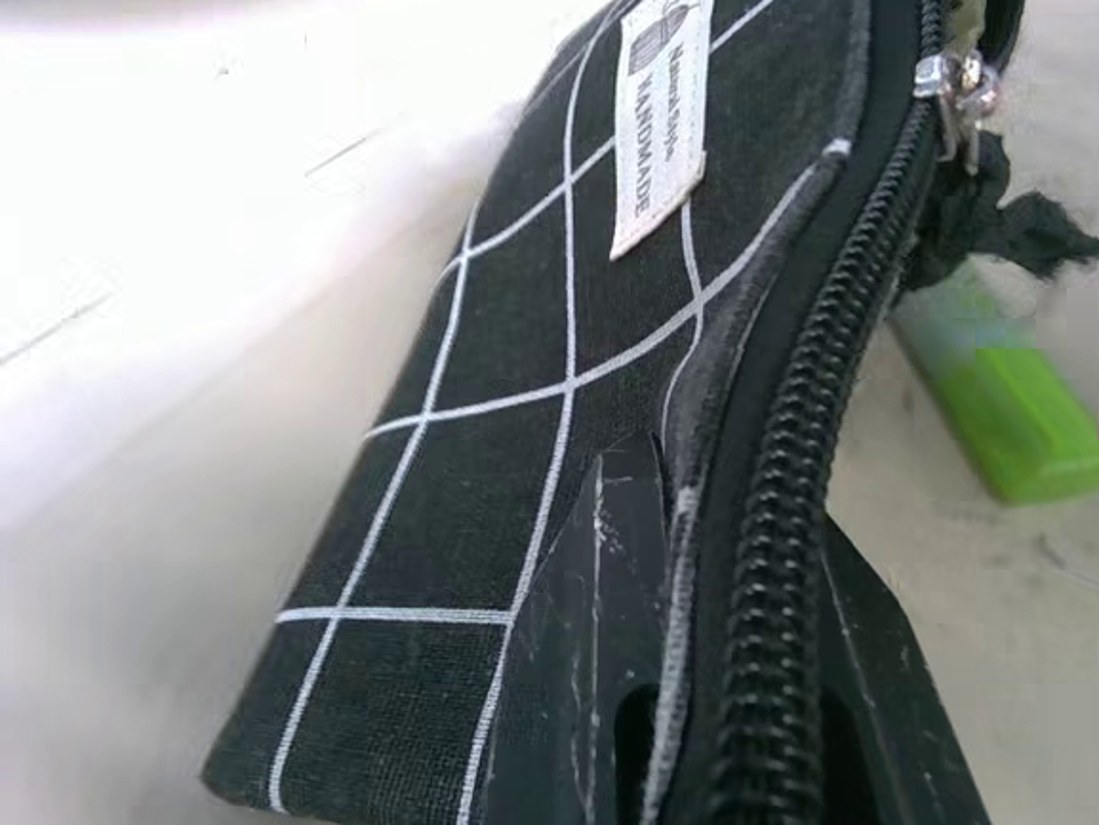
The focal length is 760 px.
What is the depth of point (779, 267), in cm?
7.5
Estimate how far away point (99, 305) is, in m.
0.177
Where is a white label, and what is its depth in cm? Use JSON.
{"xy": [667, 29], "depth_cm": 14.9}
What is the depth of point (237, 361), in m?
0.171
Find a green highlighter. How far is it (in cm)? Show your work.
Pixel: (1021, 427)
Edges: (952, 427), (1047, 359)
Size in the image = √((1047 - 952)² + (427 - 359)²) = 117 px
Real size ≈ 2.6 cm
Distance = focal length × real size / size in the image = 760 × 2.6 / 117 = 16.9 cm
